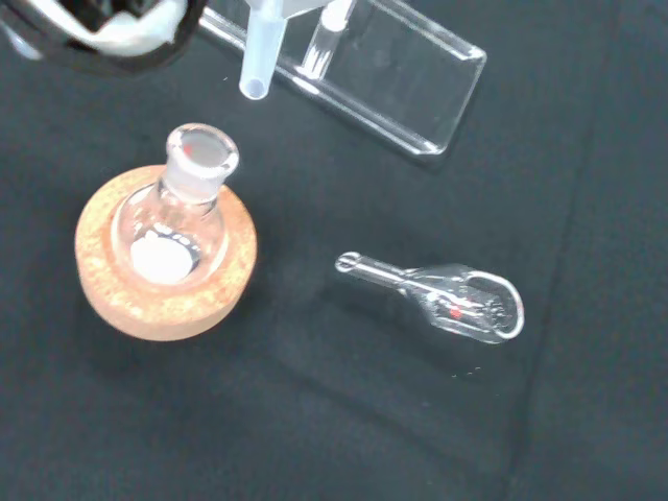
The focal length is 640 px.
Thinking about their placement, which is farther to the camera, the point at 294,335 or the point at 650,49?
the point at 650,49

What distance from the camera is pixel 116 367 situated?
0.950 feet

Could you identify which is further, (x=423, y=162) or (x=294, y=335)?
(x=423, y=162)

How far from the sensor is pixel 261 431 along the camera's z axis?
299 mm

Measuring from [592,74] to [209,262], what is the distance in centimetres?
33.5

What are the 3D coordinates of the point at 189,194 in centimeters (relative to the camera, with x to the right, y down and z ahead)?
(-5.7, -2.2, 24.5)

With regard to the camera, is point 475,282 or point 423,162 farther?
point 423,162

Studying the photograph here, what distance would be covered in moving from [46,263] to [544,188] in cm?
29.6

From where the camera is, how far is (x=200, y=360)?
0.303m

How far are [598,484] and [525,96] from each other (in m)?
0.252

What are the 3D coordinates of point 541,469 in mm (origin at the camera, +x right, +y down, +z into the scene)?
(107, 114, 338)

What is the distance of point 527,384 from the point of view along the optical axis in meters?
0.355

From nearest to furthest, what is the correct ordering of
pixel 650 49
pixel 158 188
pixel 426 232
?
pixel 158 188
pixel 426 232
pixel 650 49

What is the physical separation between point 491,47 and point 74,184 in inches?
11.57

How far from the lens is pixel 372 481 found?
30.7 centimetres

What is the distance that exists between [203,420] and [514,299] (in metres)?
0.178

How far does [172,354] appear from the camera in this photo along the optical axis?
0.983 feet

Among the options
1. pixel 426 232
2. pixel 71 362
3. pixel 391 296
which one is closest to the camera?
pixel 71 362

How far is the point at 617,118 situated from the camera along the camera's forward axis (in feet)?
1.522

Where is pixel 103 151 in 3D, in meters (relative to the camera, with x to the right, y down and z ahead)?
(-0.119, -0.051, 0.327)

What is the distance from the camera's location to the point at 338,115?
384 mm

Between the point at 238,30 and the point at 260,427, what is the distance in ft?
0.763

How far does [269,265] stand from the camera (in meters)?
0.332
